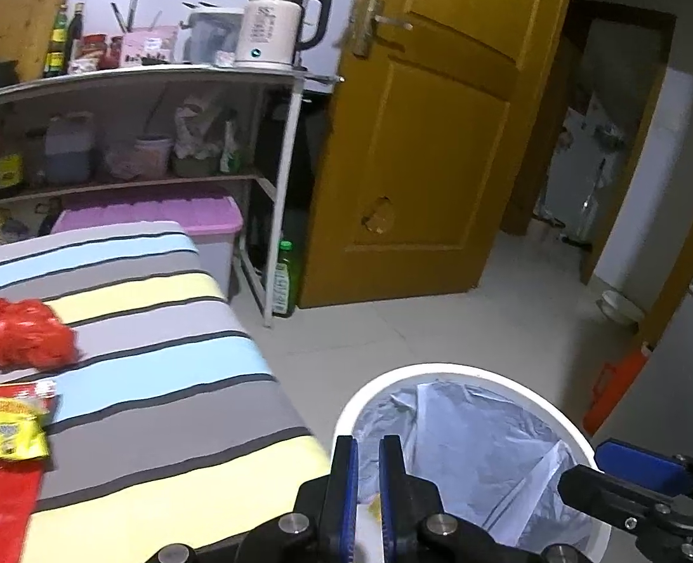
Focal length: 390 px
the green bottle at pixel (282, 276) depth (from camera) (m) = 1.15
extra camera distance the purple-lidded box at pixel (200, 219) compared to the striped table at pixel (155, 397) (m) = 0.78
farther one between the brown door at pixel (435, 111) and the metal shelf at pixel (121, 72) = brown door
